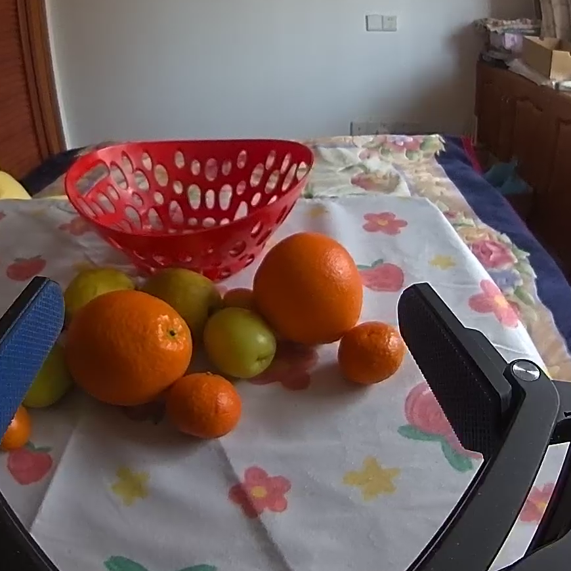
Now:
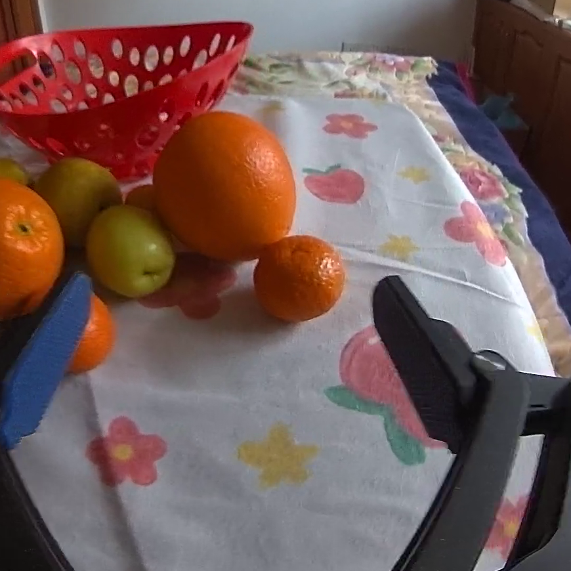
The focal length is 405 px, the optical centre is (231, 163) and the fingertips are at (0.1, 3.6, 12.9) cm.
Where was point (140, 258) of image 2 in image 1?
[254, 349]
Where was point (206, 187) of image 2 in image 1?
[304, 294]
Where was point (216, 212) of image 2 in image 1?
[311, 311]
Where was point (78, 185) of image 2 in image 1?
[191, 293]
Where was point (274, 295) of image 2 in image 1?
[356, 366]
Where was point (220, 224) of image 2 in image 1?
[315, 320]
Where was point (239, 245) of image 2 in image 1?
[327, 333]
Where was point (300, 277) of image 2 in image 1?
[377, 353]
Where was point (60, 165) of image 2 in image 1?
[168, 275]
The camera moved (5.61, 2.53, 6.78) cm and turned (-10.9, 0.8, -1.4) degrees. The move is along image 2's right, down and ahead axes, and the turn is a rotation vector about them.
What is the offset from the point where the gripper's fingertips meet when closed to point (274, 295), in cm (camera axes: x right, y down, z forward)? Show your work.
In image 1: (356, 366)
Lens distortion: too large to triangulate
Estimated depth ~ 18.8 cm
Right of the camera ~ 2.0 cm
Down from the camera ~ 6.3 cm
From the fingertips = (right, down, depth) - fingertips = (2.0, 6.3, 18.8) - (0.1, 3.6, 12.9) = (1.9, 2.7, 5.9) cm
Between the fingers? no
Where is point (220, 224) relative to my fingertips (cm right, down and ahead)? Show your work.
In image 1: (315, 320)
Lens distortion: too large to triangulate
Estimated depth ~ 20.2 cm
Right of the camera = (x - centre x) * depth / focal length = (220 - 231) * 20.2 / 405 = -0.5 cm
Down from the camera = (y - centre y) * depth / focal length = (224 - 163) * 20.2 / 405 = 3.0 cm
From the fingertips = (right, down, depth) - fingertips = (-0.5, 3.0, 20.2) - (0.1, 3.6, 12.9) = (-0.6, -0.6, 7.3) cm
Between the fingers? no
